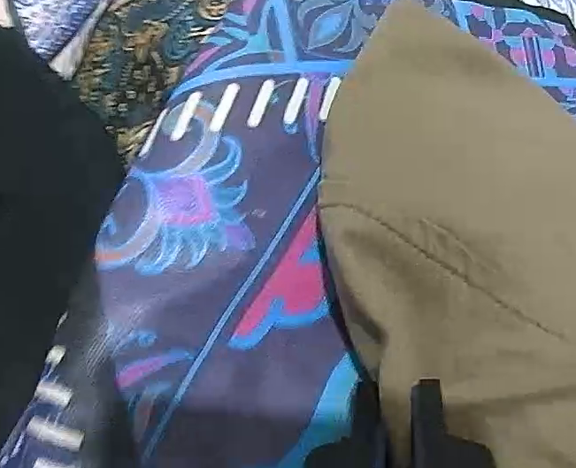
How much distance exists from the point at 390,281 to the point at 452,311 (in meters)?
0.016

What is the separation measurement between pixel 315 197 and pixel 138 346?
0.058 m

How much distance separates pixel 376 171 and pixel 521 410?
0.218 feet

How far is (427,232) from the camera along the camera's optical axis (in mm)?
122

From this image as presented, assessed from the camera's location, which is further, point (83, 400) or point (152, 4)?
point (152, 4)

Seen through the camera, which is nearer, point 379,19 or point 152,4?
point 379,19

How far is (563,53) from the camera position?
0.192m

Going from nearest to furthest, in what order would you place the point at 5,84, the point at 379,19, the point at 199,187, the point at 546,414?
the point at 546,414 → the point at 199,187 → the point at 379,19 → the point at 5,84

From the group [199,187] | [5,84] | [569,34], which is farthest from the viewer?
[5,84]

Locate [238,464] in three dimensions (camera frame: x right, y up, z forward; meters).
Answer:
(-0.013, -0.051, 0.114)

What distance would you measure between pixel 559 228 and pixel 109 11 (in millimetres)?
230

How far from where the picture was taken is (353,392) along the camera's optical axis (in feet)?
0.395

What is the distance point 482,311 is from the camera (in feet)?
0.386

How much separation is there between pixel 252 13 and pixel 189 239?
2.69 inches

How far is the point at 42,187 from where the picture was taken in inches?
8.72

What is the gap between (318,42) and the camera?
151 millimetres

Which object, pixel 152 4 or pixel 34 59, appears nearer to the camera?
pixel 152 4

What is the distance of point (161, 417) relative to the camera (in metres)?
0.117

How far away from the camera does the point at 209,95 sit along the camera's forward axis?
142 mm

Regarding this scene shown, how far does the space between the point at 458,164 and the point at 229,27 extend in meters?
0.075

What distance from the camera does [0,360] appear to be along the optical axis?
7.49 inches

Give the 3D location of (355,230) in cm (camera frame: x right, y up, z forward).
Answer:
(1.6, 0.1, 12.6)

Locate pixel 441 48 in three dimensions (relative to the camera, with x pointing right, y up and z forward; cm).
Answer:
(4.2, 5.4, 14.5)
